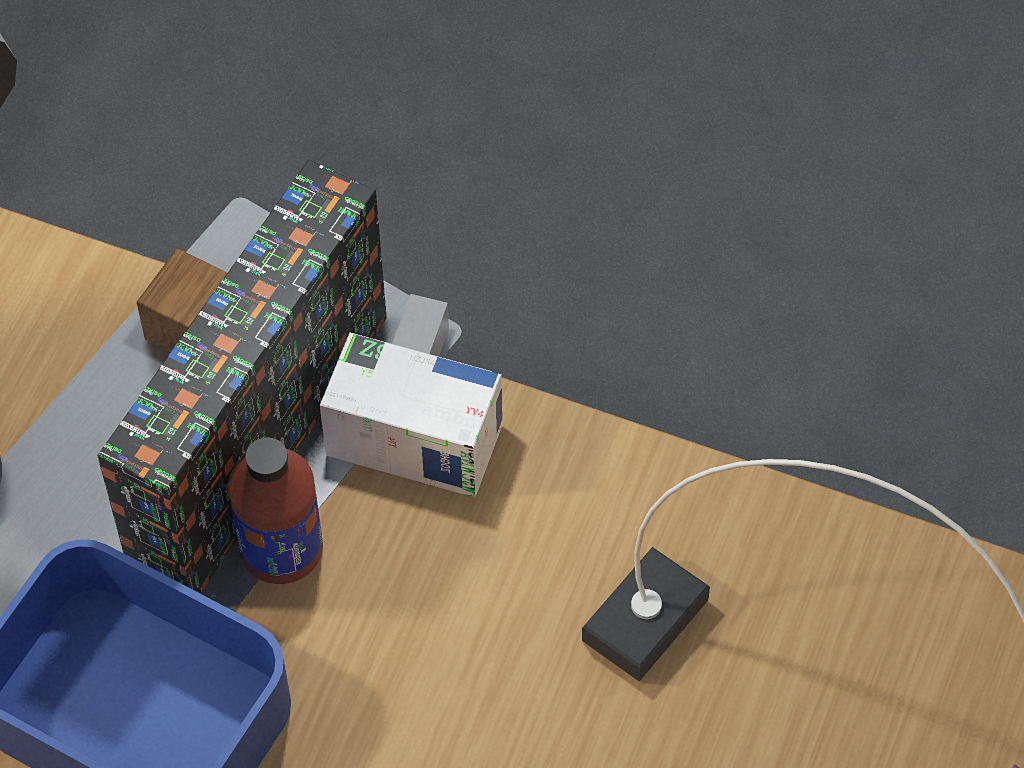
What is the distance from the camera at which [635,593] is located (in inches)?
86.52

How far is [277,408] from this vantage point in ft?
7.234

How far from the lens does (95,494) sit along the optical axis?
7.457ft

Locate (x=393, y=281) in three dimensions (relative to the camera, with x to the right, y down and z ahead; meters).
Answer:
(-0.135, -0.117, 3.362)

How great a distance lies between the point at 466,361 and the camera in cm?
330.7

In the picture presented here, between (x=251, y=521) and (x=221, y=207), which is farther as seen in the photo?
(x=221, y=207)

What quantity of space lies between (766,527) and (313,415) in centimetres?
36.1

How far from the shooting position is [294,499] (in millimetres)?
2145

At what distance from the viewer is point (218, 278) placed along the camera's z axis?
2303 millimetres

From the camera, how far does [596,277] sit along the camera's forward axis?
3362 mm

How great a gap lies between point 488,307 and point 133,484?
1.285m

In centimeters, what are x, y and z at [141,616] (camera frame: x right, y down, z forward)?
(-27.9, 17.5, 221.6)

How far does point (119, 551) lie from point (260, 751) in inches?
7.08

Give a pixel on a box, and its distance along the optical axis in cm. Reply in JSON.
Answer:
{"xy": [245, 373], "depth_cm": 211.4}

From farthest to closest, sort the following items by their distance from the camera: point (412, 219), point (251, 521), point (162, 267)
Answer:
point (412, 219) > point (162, 267) > point (251, 521)

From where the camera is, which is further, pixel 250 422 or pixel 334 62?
pixel 334 62

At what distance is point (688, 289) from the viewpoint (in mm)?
3353

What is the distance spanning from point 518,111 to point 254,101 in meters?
0.313
